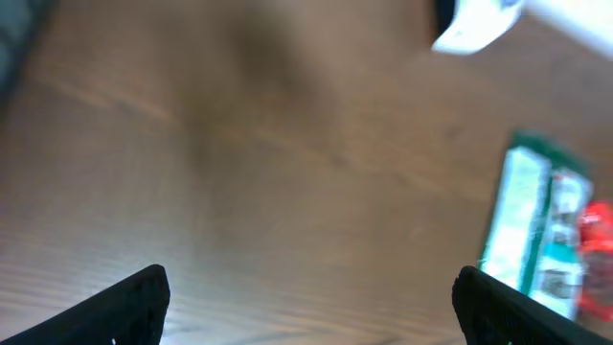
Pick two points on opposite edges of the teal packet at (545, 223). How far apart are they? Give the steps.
Real span ≈ 12.6 cm
Edges: (493, 210), (577, 231)
Span in the image = √((577 − 493)² + (231 − 210)²) = 87 px
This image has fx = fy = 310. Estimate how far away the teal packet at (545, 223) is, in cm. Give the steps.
Depth = focal length × real span ÷ span in the image = 310 × 12.6 ÷ 87 = 44.9 cm
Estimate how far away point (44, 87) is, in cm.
26.8
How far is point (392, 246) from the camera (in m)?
0.372
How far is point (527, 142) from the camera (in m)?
0.466
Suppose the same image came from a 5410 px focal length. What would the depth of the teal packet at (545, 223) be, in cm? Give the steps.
Depth = focal length × real span ÷ span in the image = 5410 × 12.6 ÷ 87 = 783.5 cm
